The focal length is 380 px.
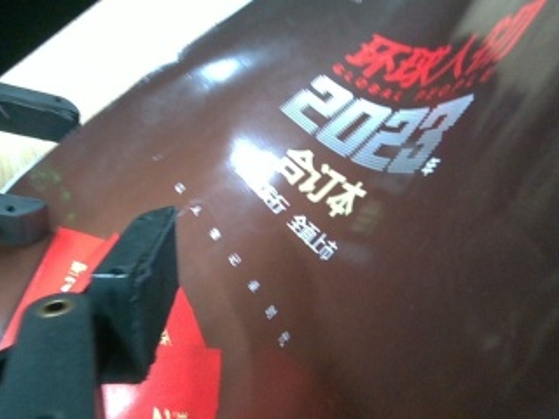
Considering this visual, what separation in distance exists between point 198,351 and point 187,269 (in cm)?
2.7

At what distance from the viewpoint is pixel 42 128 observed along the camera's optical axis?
0.171 meters

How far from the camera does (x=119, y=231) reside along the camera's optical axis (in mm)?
138

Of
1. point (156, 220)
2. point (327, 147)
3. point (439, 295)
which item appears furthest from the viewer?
point (327, 147)

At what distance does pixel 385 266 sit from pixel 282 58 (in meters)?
0.097

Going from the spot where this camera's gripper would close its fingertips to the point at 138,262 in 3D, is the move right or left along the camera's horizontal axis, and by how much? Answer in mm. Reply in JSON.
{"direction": "left", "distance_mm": 25}

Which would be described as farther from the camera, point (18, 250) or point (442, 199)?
point (18, 250)

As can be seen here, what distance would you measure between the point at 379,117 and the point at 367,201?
0.109 ft

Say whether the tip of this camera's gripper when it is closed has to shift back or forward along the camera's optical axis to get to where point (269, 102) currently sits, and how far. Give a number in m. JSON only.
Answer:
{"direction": "forward", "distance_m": 0.037}

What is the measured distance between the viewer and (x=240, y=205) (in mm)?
132

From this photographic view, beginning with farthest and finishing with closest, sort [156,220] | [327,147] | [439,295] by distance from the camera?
[327,147] → [439,295] → [156,220]

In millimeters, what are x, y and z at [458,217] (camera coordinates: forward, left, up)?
(115, -52, -2)

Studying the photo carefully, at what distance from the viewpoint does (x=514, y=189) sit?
0.116m

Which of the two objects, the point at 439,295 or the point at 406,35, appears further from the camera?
the point at 406,35

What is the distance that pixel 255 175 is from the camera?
0.136m

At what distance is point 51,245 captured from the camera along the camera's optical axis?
142mm

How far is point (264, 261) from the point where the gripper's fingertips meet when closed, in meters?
0.012

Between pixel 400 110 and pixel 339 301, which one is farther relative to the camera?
pixel 400 110

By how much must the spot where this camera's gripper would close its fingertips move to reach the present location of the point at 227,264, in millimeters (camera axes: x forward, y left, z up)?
(10, 15, -10)

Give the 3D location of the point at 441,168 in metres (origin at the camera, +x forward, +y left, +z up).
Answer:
(0.123, -0.050, 0.013)

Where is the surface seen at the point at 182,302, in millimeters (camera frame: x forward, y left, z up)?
(120, 32, -30)

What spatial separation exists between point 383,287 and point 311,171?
0.045 m

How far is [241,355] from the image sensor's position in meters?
0.109

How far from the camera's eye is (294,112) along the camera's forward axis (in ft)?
0.475

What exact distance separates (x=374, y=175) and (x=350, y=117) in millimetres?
26

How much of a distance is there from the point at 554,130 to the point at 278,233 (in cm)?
8.8

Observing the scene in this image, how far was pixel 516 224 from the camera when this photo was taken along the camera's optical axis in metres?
0.111
